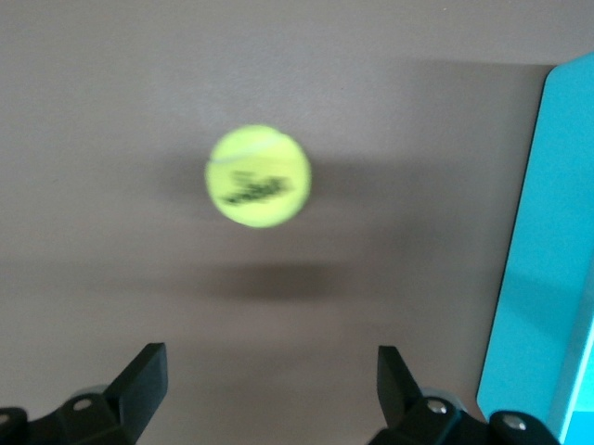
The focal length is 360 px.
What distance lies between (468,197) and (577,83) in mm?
101

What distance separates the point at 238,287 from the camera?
29.7cm

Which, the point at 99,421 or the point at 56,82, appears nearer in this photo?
the point at 99,421

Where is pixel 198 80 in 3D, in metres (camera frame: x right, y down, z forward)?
(-0.073, -0.104, 0.259)

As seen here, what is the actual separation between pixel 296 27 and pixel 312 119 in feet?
0.211

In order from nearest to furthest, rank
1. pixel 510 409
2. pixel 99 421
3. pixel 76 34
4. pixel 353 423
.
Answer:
pixel 99 421, pixel 76 34, pixel 510 409, pixel 353 423

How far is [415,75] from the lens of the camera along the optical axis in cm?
26.5

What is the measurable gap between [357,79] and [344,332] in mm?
206

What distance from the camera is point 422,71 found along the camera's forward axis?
0.868 ft

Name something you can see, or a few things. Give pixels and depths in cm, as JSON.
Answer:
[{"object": "ball", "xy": [258, 176], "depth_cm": 20.9}]

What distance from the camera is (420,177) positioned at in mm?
282

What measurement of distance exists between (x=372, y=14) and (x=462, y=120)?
103mm

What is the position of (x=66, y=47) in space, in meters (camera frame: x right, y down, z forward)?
(-0.164, -0.124, 0.251)

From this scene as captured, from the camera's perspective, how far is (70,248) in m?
0.284

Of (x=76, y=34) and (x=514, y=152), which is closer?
(x=76, y=34)

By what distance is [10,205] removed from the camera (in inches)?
10.79

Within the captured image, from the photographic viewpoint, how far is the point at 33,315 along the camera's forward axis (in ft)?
0.969

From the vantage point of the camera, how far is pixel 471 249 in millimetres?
298
